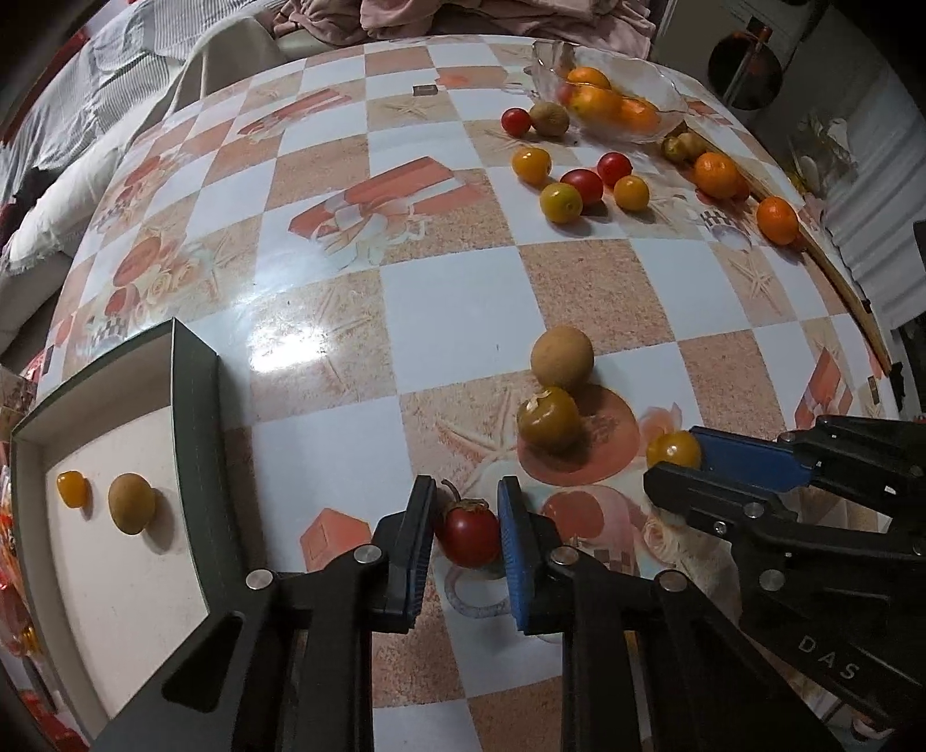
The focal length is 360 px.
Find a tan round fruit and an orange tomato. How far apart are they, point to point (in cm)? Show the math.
Tan round fruit: pixel (561, 356), depth ≈ 12.4 cm
Orange tomato: pixel (715, 170), depth ≈ 16.7 cm
Gap in the image plane ≈ 20.1 cm
Depth gap = 16.7 - 12.4 = 4.3 cm
Total distance = √(gap in the image plane² + depth gap²) = √(20.1² + 4.3²) = 20.6 cm
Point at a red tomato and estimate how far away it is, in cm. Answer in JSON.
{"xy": [590, 186], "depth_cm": 15.8}
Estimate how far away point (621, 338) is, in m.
0.149
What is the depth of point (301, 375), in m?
0.138
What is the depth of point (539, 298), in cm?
15.3
